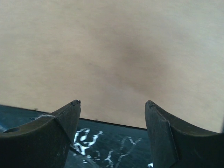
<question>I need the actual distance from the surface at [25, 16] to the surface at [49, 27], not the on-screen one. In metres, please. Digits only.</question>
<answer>0.047</answer>
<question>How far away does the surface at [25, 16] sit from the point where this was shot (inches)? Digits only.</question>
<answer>9.9</answer>
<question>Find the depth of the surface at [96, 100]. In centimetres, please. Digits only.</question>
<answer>25.9</answer>
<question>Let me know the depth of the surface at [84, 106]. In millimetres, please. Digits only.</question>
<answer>269</answer>
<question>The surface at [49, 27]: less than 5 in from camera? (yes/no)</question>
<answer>No</answer>
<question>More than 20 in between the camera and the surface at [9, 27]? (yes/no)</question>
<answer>No</answer>
